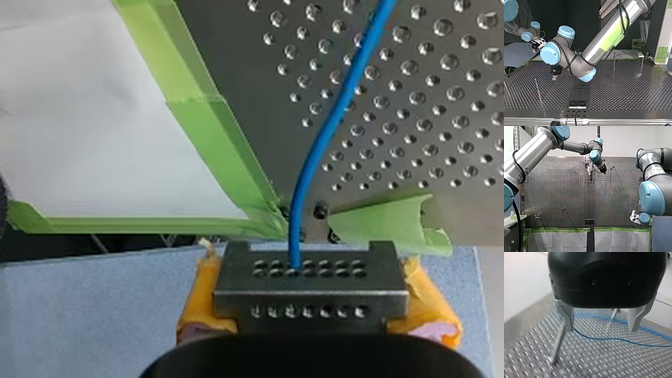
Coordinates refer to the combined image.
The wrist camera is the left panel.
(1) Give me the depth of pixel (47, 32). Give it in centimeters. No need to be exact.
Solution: ~35 cm
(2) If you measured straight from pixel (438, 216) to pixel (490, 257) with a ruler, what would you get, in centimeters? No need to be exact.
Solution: ~11 cm
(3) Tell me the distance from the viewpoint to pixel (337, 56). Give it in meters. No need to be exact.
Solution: ~0.29 m
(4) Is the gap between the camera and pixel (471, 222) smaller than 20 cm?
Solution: nope
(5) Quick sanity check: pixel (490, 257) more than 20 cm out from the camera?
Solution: yep
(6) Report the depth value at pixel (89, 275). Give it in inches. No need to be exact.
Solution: ~21 in
